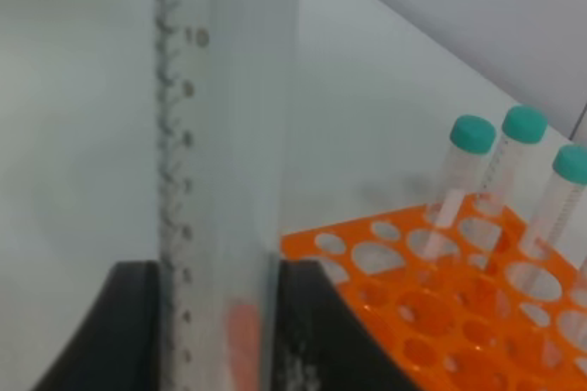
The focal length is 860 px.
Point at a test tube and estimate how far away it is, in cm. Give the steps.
Position in the image: (576, 165)
Edge pixels: (531, 257), (585, 149)
Size in the image = sqrt((585 - 531)^2 + (257 - 149)^2) = 121 px
Real size ≈ 6.3 cm
Depth = focal length * real size / size in the image = 860 * 6.3 / 121 = 44.8 cm
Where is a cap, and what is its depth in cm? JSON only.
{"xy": [473, 133], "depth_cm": 44.2}
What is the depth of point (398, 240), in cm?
45.7
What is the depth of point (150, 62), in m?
0.680
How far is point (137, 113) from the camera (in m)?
0.617
